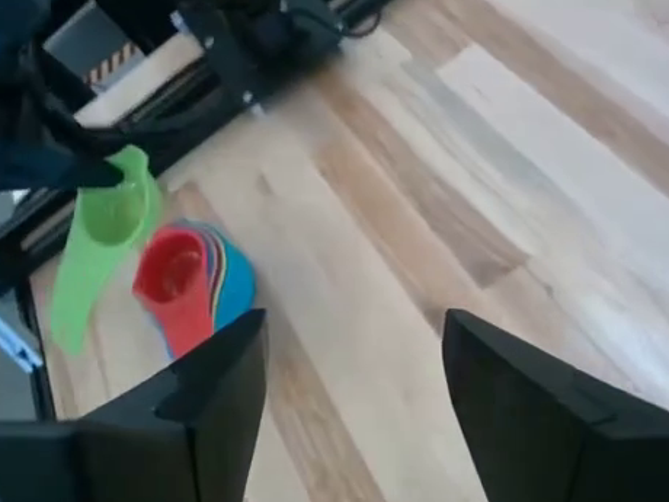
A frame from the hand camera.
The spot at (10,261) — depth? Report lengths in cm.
47.3
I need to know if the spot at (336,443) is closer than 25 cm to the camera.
no
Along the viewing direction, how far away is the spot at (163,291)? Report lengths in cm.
36.6
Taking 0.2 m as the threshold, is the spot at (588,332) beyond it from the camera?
yes
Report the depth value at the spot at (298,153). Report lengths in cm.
43.1
